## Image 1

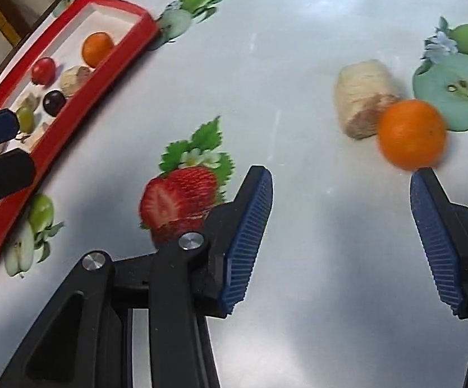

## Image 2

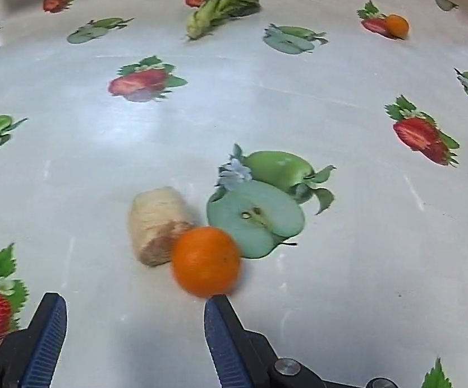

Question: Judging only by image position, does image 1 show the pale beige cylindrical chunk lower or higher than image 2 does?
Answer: higher

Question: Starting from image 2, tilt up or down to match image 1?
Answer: down

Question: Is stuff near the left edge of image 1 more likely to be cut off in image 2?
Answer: yes

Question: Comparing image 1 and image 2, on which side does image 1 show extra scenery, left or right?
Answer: left

